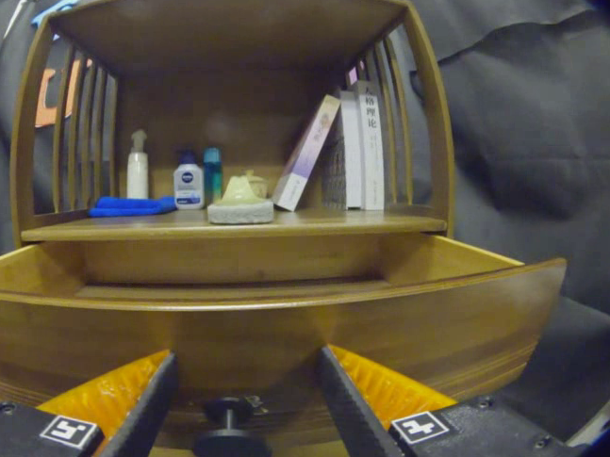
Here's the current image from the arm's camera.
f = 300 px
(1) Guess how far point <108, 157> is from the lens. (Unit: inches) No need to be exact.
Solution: About 21 in.
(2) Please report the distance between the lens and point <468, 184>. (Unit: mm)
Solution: About 873 mm.
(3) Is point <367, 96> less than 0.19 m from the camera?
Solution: No.
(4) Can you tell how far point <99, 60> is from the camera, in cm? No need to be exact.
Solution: About 40 cm.
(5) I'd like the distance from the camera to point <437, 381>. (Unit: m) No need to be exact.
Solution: About 0.17 m.
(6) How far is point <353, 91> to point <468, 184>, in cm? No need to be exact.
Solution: About 60 cm.
